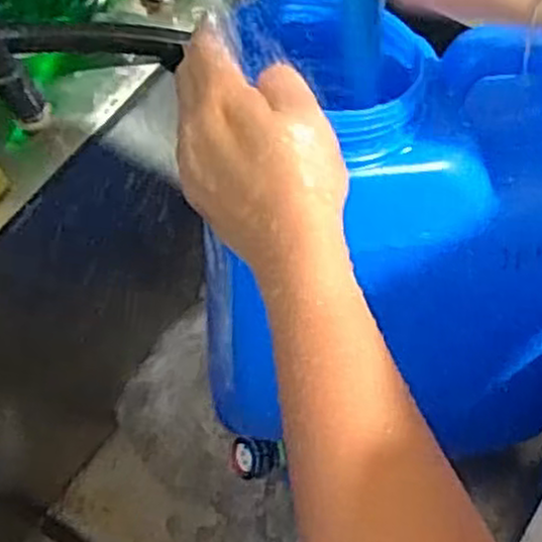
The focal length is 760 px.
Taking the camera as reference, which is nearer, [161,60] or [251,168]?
[251,168]

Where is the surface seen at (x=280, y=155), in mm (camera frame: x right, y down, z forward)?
(5, -52, 348)

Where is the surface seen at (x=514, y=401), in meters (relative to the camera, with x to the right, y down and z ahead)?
(0.202, 0.108, 0.608)

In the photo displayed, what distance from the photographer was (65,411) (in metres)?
0.85

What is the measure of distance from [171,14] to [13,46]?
147 mm

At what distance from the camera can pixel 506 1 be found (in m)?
0.32

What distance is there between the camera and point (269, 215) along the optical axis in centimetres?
35.4

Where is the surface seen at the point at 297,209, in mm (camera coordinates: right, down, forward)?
(13, -27, 344)

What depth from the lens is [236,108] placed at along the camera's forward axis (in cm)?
36.0

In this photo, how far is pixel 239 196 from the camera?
1.198 feet

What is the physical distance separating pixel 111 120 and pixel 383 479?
0.45m

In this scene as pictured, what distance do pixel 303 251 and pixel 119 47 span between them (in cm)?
35.5

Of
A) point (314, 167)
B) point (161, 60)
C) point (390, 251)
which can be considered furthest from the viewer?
point (161, 60)

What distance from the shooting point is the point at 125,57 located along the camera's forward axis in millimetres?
647

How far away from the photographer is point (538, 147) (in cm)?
45.8

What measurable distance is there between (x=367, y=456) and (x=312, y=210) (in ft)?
0.38

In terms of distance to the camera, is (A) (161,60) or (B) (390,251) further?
(A) (161,60)

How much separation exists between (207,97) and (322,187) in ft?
0.24

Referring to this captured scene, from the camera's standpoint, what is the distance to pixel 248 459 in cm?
64.7

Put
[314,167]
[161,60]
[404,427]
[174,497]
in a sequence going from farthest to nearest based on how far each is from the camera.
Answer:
[174,497], [161,60], [314,167], [404,427]

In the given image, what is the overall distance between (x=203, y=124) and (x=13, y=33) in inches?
10.92

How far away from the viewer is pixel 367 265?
424 millimetres

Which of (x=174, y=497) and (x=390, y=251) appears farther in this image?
(x=174, y=497)
